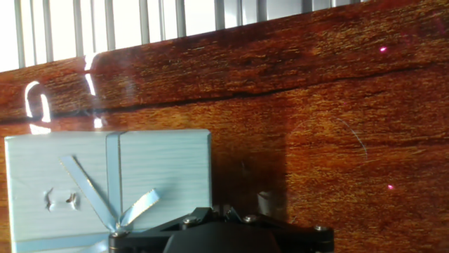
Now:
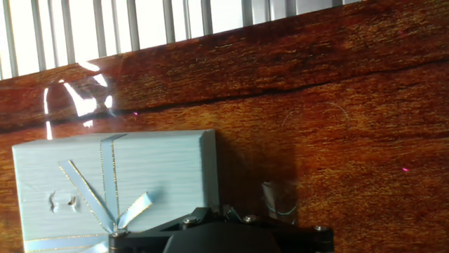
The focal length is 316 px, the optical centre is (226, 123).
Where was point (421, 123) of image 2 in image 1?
[387, 131]
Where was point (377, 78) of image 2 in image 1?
[344, 85]
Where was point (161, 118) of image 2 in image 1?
[133, 118]
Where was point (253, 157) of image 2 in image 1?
[222, 159]
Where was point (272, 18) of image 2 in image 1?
[244, 23]
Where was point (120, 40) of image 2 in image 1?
[97, 40]
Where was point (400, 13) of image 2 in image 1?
[368, 21]
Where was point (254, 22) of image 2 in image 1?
[226, 26]
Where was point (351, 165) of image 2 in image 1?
[316, 171]
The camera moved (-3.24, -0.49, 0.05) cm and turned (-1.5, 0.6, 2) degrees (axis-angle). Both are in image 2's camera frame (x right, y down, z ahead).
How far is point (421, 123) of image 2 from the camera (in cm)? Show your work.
In image 1: (387, 131)
Lens distortion: small
Without the rotation = (387, 131) rotated by (1.5, -0.6, -2) degrees = (383, 117)
Parallax in x = 383 - 421 = -38 px
Pixels from centre = 383 - 226 = 157 px
Depth = (focal length * move right - pixels from centre * move ahead) / parallax = (316 * (-3.24) - 157 * 0.05) / (-38) = (-1023.84 - 7.85) / (-38) = -1031.69 / (-38) = 27.1 cm
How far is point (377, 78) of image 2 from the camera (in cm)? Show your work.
In image 1: (344, 85)
Lens distortion: small
Without the rotation = (344, 85) rotated by (1.5, -0.6, -2) degrees = (339, 73)
Parallax in x = 339 - 377 = -38 px
Pixels from centre = 339 - 226 = 113 px
Depth = (focal length * move right - pixels from centre * move ahead) / parallax = (316 * (-3.24) - 113 * 0.05) / (-38) = (-1023.84 - 5.65) / (-38) = -1029.49 / (-38) = 27.1 cm
